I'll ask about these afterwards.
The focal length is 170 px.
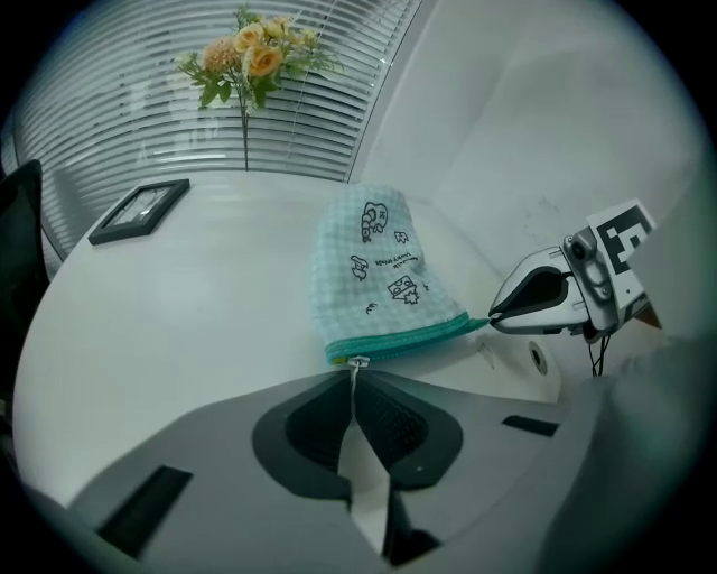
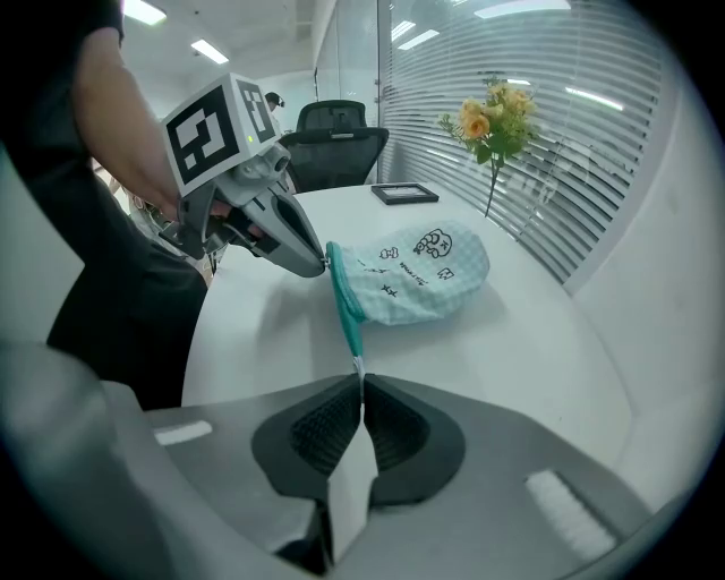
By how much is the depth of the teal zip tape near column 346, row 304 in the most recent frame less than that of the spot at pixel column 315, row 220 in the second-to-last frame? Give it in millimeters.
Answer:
74 mm
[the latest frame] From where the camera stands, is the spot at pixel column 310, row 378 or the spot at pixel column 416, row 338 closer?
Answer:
The spot at pixel column 310, row 378
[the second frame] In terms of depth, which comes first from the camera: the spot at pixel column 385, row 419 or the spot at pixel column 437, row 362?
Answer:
The spot at pixel column 385, row 419
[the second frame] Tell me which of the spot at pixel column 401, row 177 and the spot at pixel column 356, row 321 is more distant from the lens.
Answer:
The spot at pixel column 401, row 177
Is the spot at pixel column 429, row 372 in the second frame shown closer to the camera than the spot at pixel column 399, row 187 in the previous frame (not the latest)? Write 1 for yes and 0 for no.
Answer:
1
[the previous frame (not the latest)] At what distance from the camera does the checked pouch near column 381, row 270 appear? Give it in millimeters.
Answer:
Around 157 mm
